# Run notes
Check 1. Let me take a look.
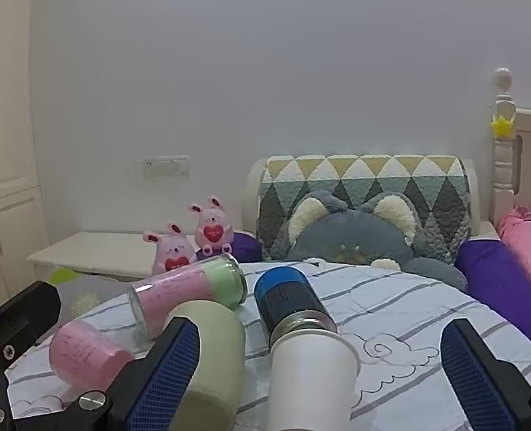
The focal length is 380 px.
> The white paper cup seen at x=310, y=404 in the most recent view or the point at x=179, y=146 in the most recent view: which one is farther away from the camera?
the point at x=179, y=146 in the most recent view
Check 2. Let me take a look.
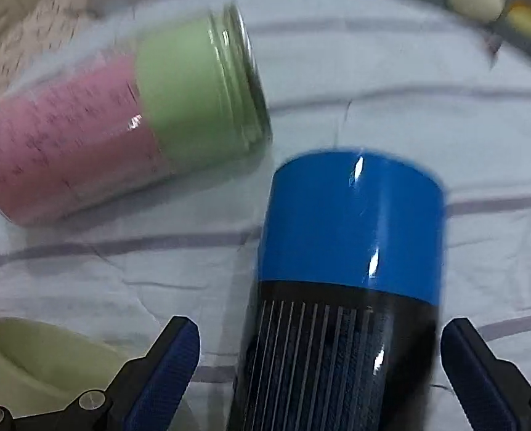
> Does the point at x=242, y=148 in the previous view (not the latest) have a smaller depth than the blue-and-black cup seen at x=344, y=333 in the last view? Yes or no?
no
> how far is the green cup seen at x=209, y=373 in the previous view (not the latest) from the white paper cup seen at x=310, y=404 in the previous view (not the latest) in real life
0.3 feet
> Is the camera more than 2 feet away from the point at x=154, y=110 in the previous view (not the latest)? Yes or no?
yes
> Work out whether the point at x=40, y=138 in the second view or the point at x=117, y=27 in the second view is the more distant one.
the point at x=117, y=27 in the second view
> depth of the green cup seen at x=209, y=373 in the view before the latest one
0.9 feet
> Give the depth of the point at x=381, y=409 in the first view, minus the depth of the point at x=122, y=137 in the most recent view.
0.4 feet
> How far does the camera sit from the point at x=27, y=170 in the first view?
6.0 feet
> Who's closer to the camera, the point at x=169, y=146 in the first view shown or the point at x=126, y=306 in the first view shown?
the point at x=126, y=306 in the first view shown
